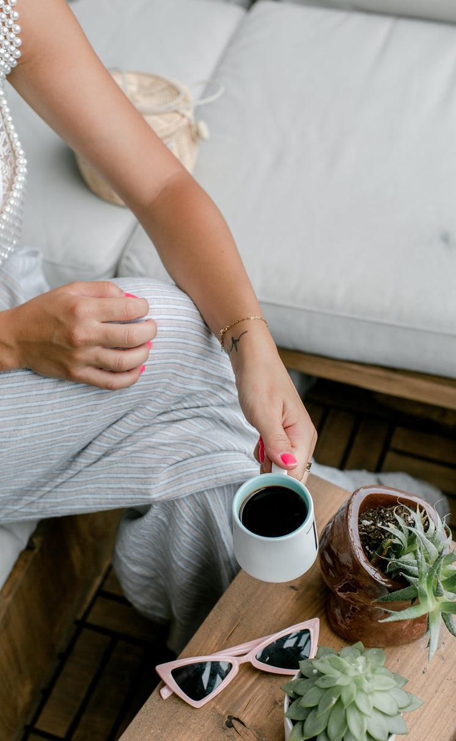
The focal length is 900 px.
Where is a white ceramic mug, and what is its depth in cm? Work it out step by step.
Position in the image: (278, 547)
Opposite edges: (266, 473), (280, 580)
Size in the image = √((280 - 266)² + (580 - 473)²) = 108 px
True size ≈ 8.8 cm
Distance = focal length × true size / size in the image = 900 × 8.8 / 108 = 73.3 cm
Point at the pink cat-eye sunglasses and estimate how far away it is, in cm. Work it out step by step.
Position in the image: (228, 663)
Opposite edges: (160, 690), (316, 636)
Size in the image = √((316 - 160)² + (690 - 636)²) = 165 px
True size ≈ 14.5 cm
Distance = focal length × true size / size in the image = 900 × 14.5 / 165 = 79.1 cm
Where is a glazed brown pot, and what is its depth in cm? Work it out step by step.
Position in the image: (364, 575)
Opposite edges: (359, 489), (368, 645)
Size in the image = √((368 - 359)² + (645 - 489)²) = 156 px
True size ≈ 13.3 cm
Distance = focal length × true size / size in the image = 900 × 13.3 / 156 = 76.7 cm
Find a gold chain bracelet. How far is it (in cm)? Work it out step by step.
Position in the image: (235, 323)
Opposite edges: (218, 337), (263, 316)
Size in the image = √((263 - 218)² + (337 - 316)²) = 50 px
True size ≈ 5.1 cm
Distance = focal length × true size / size in the image = 900 × 5.1 / 50 = 91.8 cm
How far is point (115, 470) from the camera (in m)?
0.926
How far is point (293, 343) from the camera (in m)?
1.256
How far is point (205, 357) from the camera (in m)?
0.944
